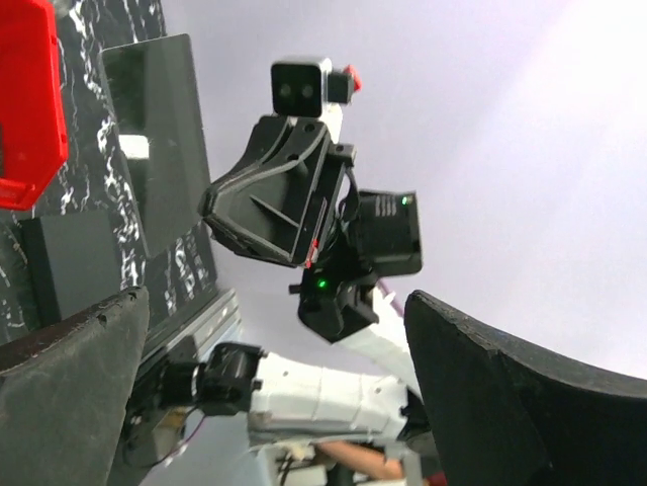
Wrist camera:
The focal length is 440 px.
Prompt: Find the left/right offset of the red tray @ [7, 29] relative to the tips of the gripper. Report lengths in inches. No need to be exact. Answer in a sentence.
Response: The side-to-side move that centers the gripper on the red tray @ [7, 29] is 9 in to the left.

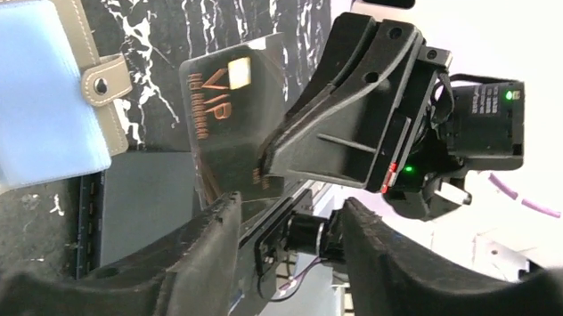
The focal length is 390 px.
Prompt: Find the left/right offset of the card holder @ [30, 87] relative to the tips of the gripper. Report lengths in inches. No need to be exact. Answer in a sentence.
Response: The side-to-side move that centers the gripper on the card holder @ [30, 87] is 5 in to the left.

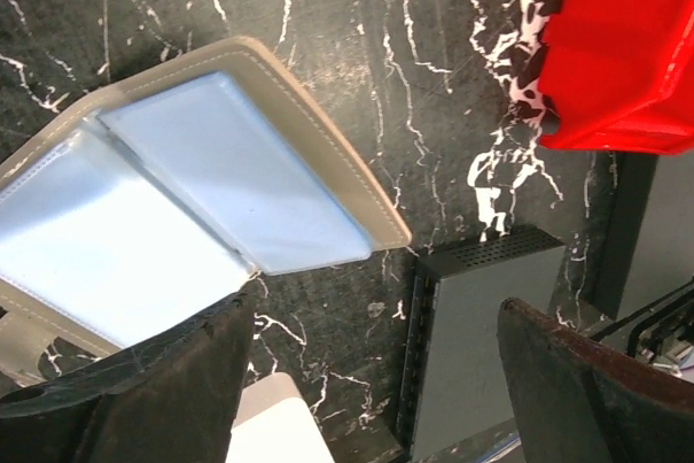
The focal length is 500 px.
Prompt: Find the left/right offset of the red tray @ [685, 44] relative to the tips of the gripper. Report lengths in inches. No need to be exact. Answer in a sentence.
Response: The side-to-side move that centers the gripper on the red tray @ [685, 44] is 5 in to the right.

